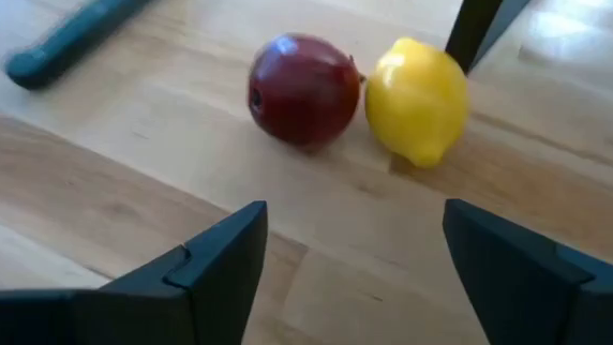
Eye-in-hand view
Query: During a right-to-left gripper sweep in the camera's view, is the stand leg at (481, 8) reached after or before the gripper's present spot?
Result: before
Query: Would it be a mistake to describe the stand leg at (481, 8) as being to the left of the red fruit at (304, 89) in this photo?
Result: yes
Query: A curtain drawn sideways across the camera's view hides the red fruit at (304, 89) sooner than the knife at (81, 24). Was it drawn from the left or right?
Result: right
